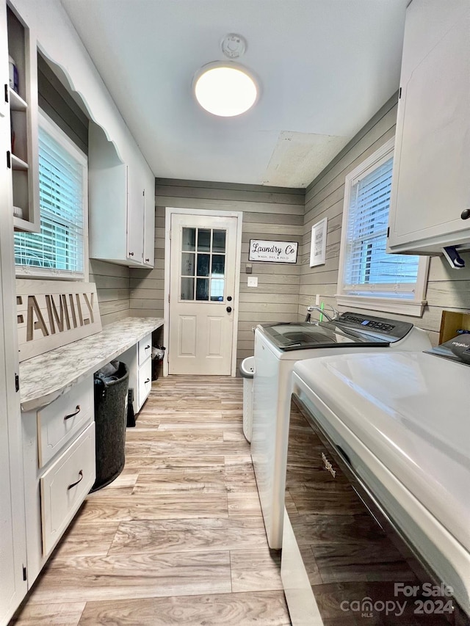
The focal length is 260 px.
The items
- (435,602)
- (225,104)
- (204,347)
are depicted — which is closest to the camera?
(435,602)

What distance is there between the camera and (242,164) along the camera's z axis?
2.73 metres

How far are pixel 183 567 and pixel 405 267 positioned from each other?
1891 mm

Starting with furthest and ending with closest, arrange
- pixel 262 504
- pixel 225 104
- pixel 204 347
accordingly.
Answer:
pixel 204 347 > pixel 225 104 > pixel 262 504

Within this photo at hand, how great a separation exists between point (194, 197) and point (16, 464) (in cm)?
309

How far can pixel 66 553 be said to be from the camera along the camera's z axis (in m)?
1.17

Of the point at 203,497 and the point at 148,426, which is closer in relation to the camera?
the point at 203,497

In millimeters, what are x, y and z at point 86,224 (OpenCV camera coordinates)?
(-1192, -706, 2107)

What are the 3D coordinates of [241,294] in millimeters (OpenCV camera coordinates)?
(81, -238, 3408)

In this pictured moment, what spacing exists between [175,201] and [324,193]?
174cm

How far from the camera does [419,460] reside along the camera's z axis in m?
0.39

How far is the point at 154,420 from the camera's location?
90.5 inches

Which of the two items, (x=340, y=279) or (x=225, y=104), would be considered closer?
(x=225, y=104)

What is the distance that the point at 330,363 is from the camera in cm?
83

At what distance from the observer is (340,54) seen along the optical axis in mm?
1413

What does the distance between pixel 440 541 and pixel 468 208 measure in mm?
895

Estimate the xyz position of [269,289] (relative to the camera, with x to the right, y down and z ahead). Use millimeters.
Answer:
(454, -306, 3424)

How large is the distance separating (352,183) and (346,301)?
3.17 feet

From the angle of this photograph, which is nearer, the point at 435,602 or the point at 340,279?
the point at 435,602

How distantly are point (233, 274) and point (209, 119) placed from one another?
1.70m

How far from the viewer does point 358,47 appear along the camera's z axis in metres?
1.37

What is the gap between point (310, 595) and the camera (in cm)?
73

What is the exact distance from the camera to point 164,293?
131 inches
